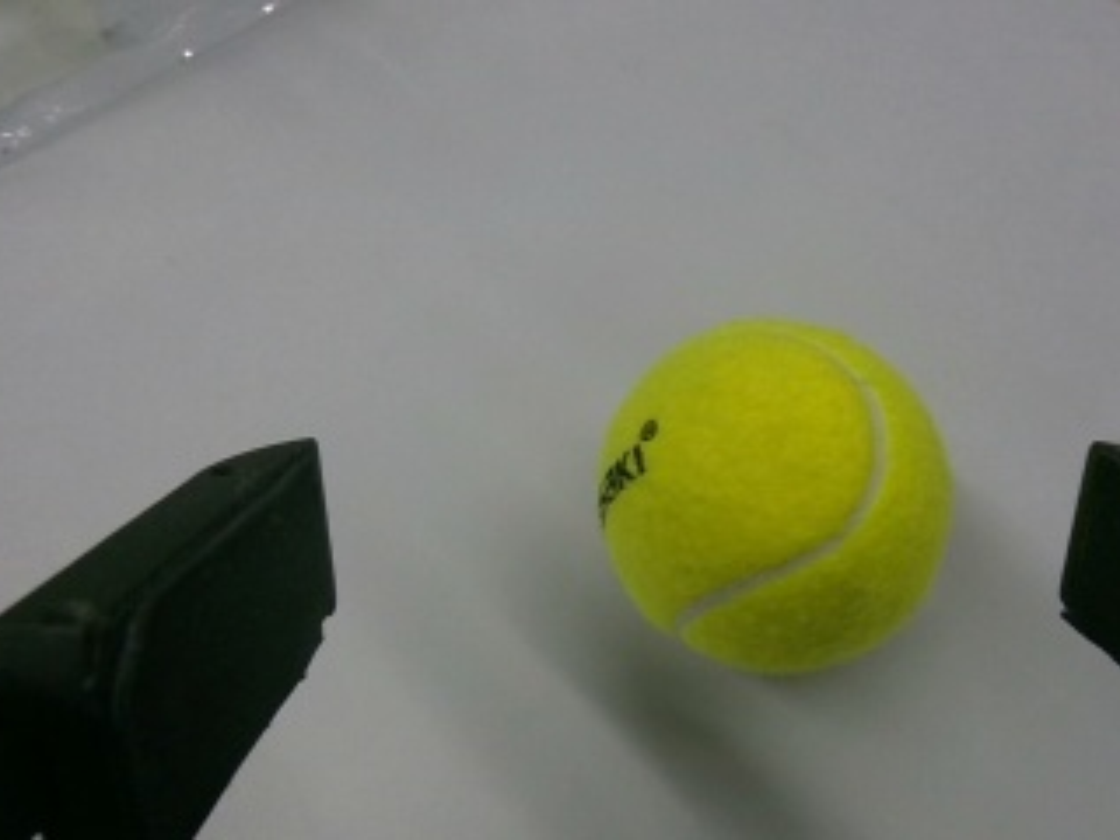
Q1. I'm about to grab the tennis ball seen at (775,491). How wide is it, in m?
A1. 0.060

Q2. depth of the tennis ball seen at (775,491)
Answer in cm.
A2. 11.8

